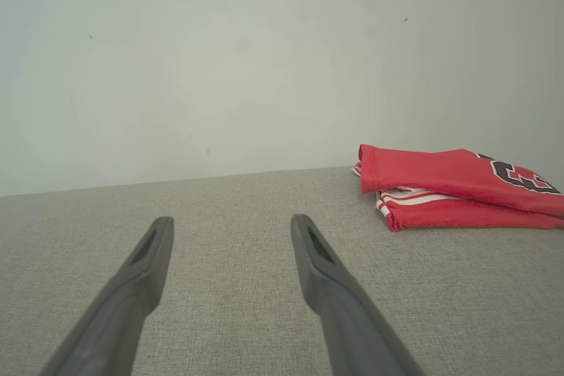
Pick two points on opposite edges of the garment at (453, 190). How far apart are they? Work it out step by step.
Actual size ≈ 20.6 cm
Endpoints: (361, 186), (563, 196)
Size in pixels = √((563 - 361)² + (196 - 186)²) = 202 px
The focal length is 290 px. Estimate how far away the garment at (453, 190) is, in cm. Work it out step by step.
Depth = focal length × actual size / size in pixels = 290 × 20.6 / 202 = 29.6 cm
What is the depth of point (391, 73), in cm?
53.7
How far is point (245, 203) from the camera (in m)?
0.37
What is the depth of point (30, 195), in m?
0.51
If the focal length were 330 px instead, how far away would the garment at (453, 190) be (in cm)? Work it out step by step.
Depth = focal length × actual size / size in pixels = 330 × 20.6 / 202 = 33.7 cm
